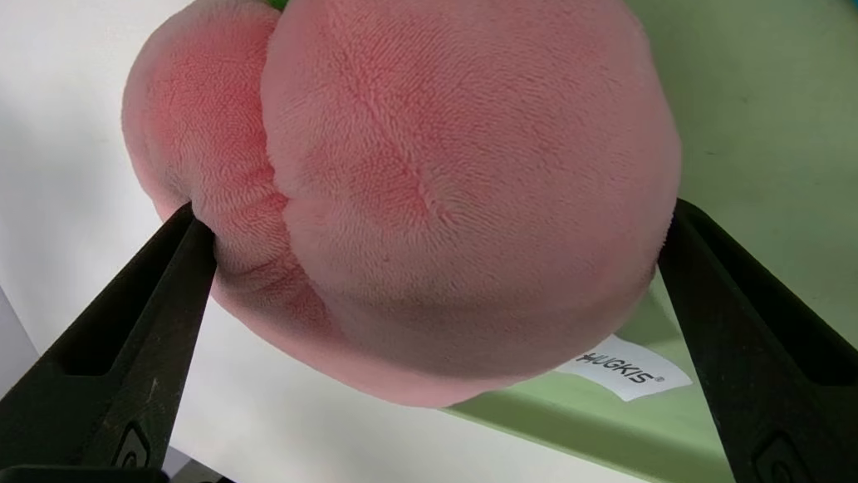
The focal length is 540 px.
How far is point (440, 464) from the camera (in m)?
0.245
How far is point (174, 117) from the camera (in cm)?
9.5
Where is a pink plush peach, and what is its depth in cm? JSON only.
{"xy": [407, 134], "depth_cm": 7.1}
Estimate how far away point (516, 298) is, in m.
0.079
